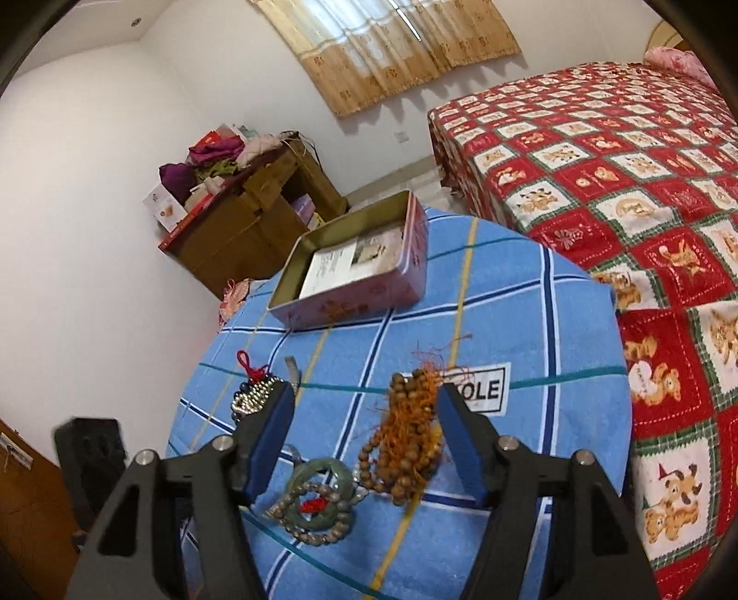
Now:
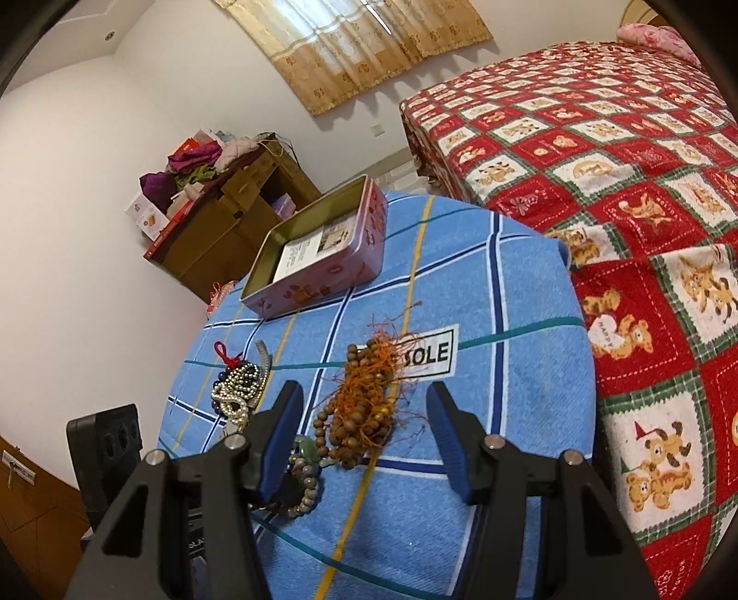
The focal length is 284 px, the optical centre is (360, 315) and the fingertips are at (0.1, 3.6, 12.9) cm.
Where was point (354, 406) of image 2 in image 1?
[406, 443]
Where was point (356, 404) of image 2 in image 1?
[408, 441]
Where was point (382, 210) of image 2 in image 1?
[424, 228]
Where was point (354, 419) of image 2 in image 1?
[409, 458]
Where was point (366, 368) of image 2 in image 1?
[415, 401]
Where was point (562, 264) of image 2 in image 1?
[613, 313]
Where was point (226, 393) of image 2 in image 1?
[250, 407]
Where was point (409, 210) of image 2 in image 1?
[453, 231]
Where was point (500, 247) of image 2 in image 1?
[554, 287]
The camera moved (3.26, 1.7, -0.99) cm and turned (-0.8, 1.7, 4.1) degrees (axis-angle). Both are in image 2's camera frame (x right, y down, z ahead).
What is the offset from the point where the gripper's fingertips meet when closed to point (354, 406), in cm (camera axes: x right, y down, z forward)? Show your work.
In image 1: (406, 443)
Lens distortion: too large to triangulate
Estimated depth ≈ 16.9 cm
Right of the camera ≈ -0.4 cm
Down from the camera ≈ 5.6 cm
Offset = (right, down, depth) - fingertips = (-0.4, 5.6, 16.9) - (0.1, 3.6, 12.9) = (-0.5, 2.0, 4.0) cm
Would closing now pinch that exact spot? no
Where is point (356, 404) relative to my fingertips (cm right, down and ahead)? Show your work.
In image 1: (408, 441)
Lens distortion: too large to triangulate
Estimated depth ≈ 17.0 cm
Right of the camera ≈ -0.3 cm
Down from the camera ≈ 5.5 cm
Offset = (right, down, depth) - fingertips = (-0.3, 5.5, 17.0) - (0.1, 3.6, 12.9) = (-0.4, 1.9, 4.1) cm
Would closing now pinch that exact spot? no
